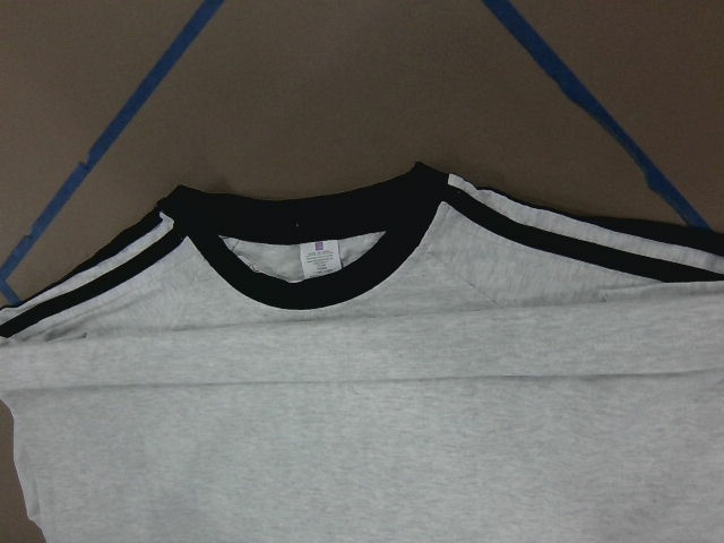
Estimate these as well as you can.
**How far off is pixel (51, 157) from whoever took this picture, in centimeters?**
37.5 centimeters.

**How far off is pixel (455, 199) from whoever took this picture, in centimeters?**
30.7 centimeters.

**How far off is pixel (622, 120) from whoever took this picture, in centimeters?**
28.0 centimeters.

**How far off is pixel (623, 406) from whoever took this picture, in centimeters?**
30.6 centimeters.

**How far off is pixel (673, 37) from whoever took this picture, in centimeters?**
26.7 centimeters.

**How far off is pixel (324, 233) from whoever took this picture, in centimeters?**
33.4 centimeters.

